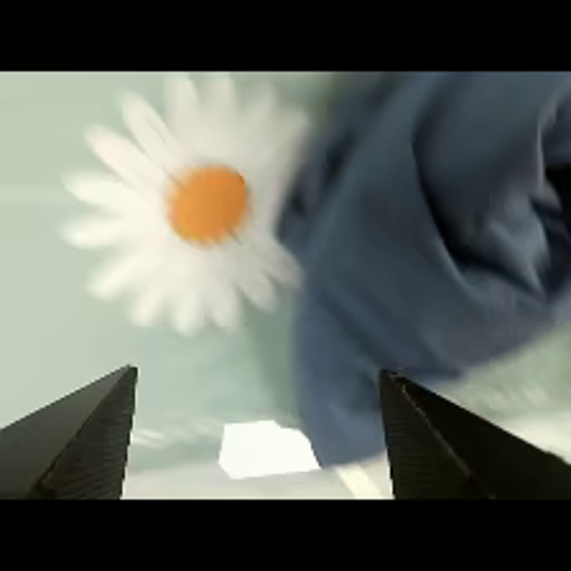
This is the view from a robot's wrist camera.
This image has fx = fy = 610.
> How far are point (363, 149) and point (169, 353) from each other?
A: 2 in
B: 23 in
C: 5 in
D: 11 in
C
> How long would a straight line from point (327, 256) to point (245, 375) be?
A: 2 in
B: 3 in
B
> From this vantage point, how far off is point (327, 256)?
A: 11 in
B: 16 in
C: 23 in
A
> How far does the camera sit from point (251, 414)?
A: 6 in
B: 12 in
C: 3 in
B
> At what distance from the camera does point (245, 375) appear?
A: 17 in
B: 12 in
B
